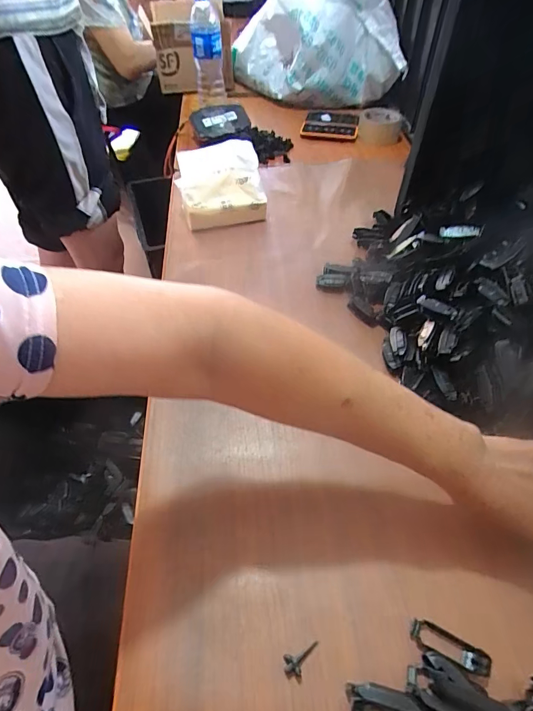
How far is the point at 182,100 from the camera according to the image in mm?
1137

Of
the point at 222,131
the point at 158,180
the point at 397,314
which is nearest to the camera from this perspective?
the point at 397,314

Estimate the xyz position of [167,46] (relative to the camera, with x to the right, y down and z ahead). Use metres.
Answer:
(-0.255, -0.797, 1.022)

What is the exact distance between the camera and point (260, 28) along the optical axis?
1114 millimetres

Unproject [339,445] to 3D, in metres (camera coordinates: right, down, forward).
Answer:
(0.077, 0.095, 0.417)

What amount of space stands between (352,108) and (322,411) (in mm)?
1080

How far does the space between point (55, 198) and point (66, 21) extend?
28.9cm

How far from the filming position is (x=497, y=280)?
0.463 m

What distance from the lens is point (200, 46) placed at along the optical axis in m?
0.914

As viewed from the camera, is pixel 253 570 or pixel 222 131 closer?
pixel 253 570

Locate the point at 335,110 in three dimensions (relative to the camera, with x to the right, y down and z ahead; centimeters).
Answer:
(18.6, -66.4, 107.5)

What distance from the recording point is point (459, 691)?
27.2cm

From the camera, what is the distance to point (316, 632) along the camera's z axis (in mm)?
312

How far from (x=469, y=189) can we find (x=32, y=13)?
2.416 feet

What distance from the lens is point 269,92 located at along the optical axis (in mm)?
1068

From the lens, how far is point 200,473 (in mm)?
395

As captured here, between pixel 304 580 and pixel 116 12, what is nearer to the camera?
pixel 304 580

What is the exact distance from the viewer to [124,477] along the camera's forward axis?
0.921m

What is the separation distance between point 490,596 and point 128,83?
62.73 inches

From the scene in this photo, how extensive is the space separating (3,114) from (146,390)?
68.1cm

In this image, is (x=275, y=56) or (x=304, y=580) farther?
(x=275, y=56)

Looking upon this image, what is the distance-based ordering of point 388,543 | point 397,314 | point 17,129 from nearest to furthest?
point 388,543, point 397,314, point 17,129

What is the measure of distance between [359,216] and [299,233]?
11.5 cm
